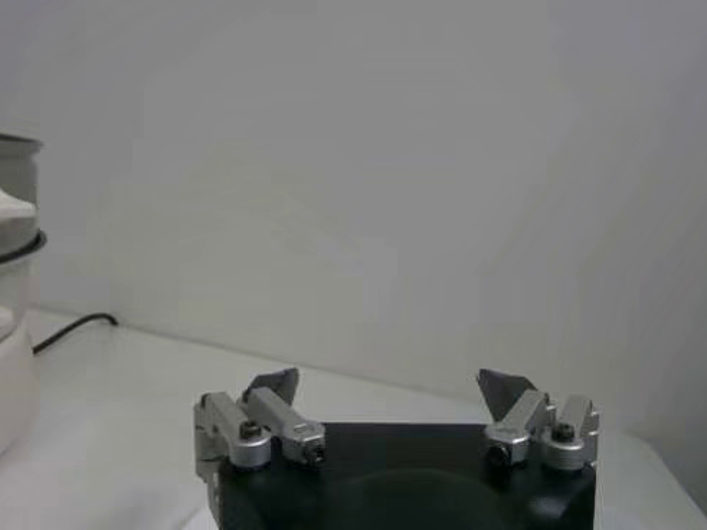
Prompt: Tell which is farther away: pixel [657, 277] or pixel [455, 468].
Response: pixel [657, 277]

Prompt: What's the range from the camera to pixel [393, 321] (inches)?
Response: 21

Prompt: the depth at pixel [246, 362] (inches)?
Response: 22

